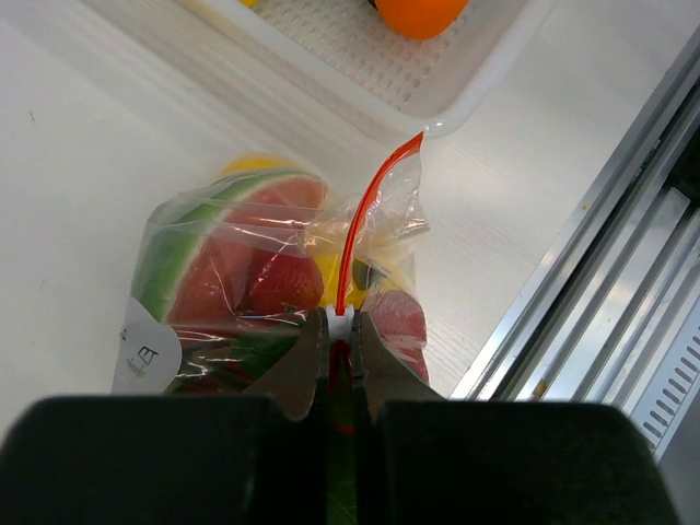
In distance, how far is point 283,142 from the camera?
0.348 metres

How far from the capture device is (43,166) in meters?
0.323

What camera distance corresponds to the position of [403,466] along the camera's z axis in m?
0.032

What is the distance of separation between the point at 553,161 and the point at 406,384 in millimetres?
355

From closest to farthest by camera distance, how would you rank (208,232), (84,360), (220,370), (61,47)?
1. (220,370)
2. (208,232)
3. (84,360)
4. (61,47)

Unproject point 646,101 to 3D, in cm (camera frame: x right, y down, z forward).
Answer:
(27.7, -15.5, 39.5)

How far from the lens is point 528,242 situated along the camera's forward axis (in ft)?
1.186

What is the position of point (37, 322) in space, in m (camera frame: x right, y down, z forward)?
(-0.228, 0.040, 0.306)

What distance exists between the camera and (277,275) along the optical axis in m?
0.185

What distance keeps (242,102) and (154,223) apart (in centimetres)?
18.9

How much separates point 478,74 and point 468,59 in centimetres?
8.0

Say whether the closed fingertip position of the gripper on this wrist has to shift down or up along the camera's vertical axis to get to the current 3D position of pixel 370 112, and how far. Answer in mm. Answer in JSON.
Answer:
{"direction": "up", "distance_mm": 111}

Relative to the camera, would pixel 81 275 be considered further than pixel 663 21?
No

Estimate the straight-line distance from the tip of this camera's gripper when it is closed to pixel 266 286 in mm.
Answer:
49

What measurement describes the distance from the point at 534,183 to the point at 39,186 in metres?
0.399

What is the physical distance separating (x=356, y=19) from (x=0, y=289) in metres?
0.352

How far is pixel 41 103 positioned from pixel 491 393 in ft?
1.390

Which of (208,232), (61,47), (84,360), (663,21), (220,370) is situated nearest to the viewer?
(220,370)

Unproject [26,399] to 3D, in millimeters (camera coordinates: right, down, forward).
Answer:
(-230, 94, 298)

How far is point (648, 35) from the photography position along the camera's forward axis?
1.327 feet

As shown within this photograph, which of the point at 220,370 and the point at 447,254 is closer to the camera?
the point at 220,370

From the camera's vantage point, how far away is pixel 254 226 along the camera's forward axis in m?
0.196

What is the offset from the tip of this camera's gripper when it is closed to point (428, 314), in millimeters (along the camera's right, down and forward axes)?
(63, 19, 192)

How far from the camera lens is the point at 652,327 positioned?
0.363m

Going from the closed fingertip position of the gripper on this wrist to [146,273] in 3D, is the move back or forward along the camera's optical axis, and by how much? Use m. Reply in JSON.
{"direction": "forward", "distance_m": 0.037}

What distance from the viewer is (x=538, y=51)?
0.389 meters
